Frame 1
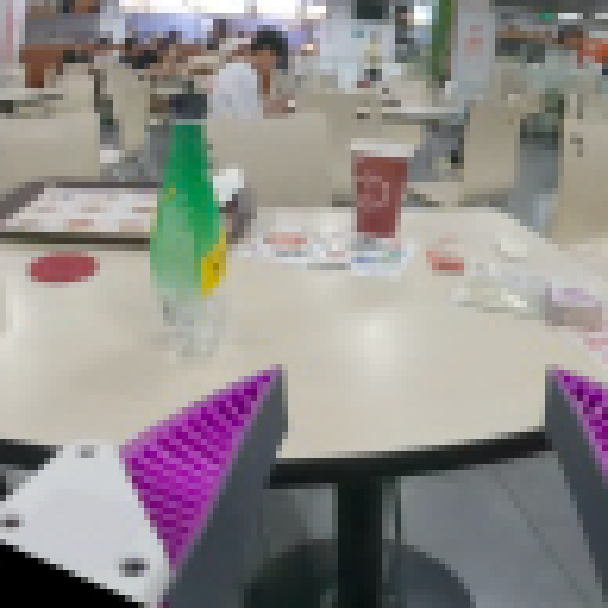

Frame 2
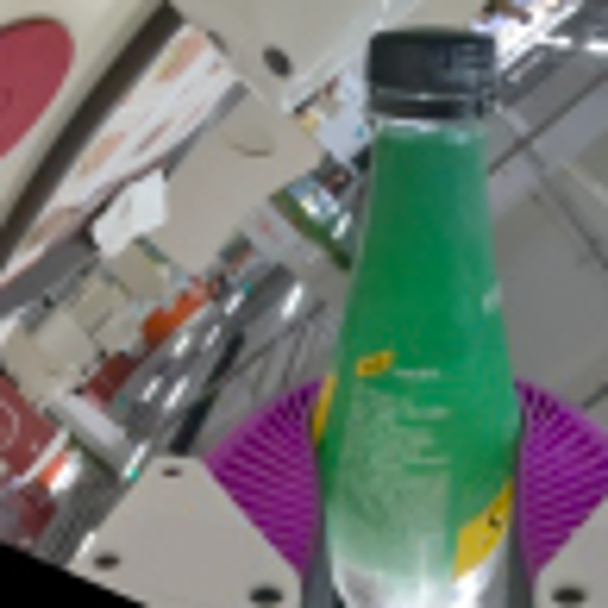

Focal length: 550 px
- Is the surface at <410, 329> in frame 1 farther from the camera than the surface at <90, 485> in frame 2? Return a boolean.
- False
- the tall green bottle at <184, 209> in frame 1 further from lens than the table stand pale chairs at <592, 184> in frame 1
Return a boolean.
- False
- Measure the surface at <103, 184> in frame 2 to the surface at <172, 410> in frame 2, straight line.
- 844.6 centimeters.
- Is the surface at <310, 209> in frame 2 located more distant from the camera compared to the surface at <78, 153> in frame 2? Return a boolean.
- True
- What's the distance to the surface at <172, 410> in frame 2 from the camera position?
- 840.1 centimeters.
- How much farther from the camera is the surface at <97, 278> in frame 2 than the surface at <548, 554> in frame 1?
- 343.0 centimeters.
